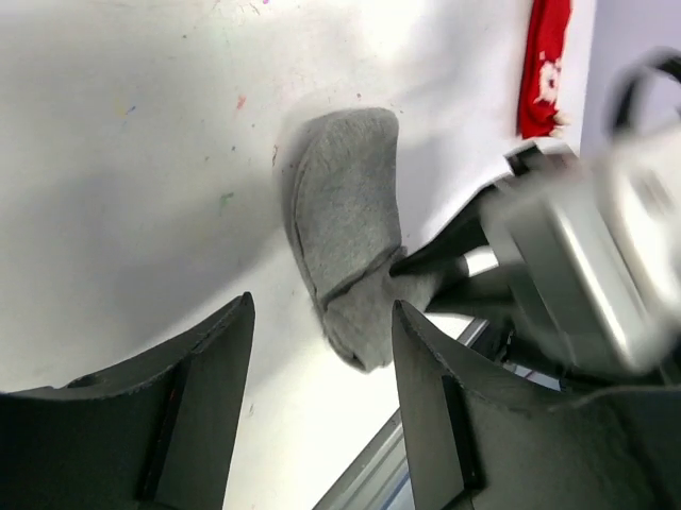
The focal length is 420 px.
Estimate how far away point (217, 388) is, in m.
0.106
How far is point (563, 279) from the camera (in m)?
0.092
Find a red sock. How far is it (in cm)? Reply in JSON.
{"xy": [549, 16], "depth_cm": 35.4}
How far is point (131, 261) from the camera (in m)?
0.149
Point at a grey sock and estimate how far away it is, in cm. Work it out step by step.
Pixel: (346, 236)
Endpoints: (330, 120), (388, 364)
Span in the image = sqrt((388 - 330)**2 + (364 - 120)**2) = 251 px
True span ~ 13.0 cm
Depth = focal length * true span / span in the image = 420 * 13.0 / 251 = 21.8 cm
